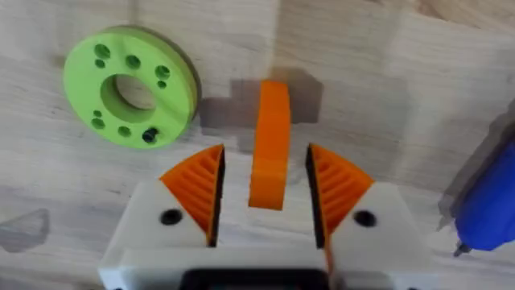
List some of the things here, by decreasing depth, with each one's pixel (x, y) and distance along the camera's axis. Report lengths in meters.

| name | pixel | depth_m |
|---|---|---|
| blue pen | [485, 220] | 0.238 |
| black screw | [149, 135] | 0.216 |
| green ring with holes | [90, 70] | 0.193 |
| orange rectangular block | [272, 134] | 0.167 |

